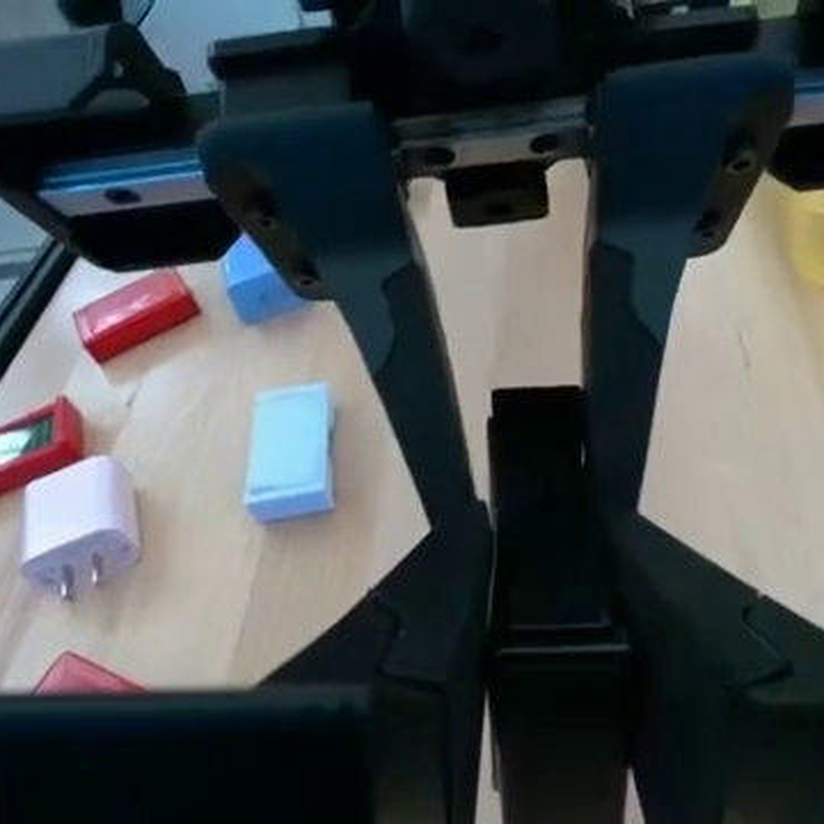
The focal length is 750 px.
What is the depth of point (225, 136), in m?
0.11
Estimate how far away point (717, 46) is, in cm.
12.4
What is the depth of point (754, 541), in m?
0.28
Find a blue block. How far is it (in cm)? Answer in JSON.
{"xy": [287, 484], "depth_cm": 31.0}
